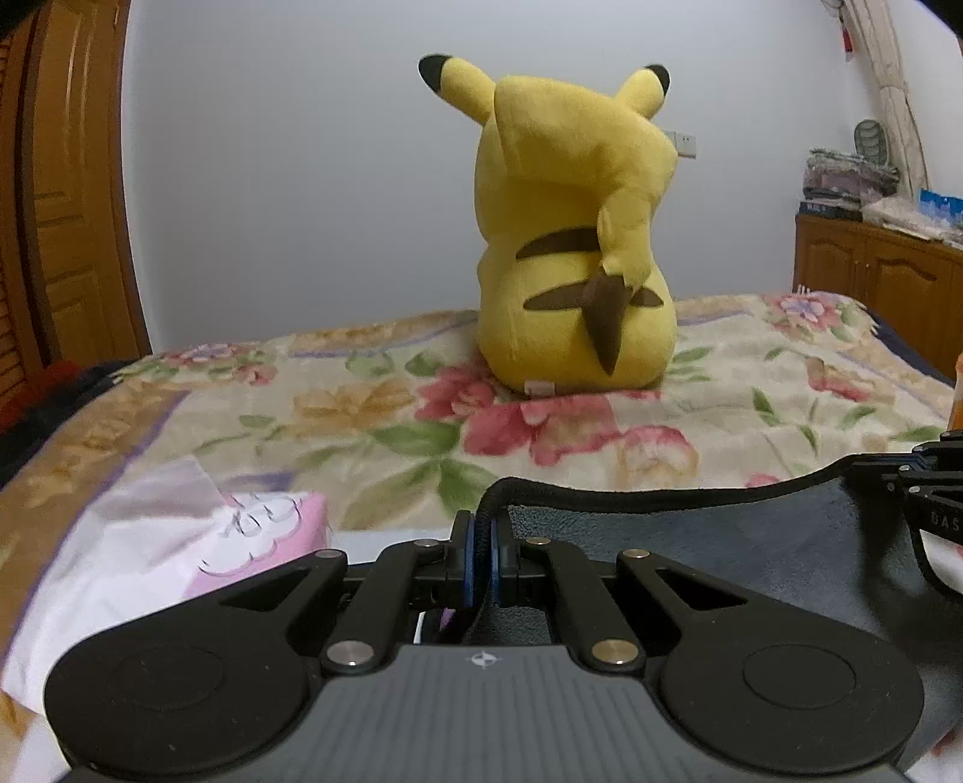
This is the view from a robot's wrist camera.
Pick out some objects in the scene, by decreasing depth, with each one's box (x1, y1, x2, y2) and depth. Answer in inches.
1. wooden door: [793, 219, 865, 299]; 47.7 in
2. floral bedspread: [0, 293, 953, 647]; 17.0 in
3. yellow Pikachu plush toy: [419, 54, 677, 395]; 15.0 in
4. pink and white package: [184, 492, 330, 598]; 6.9 in

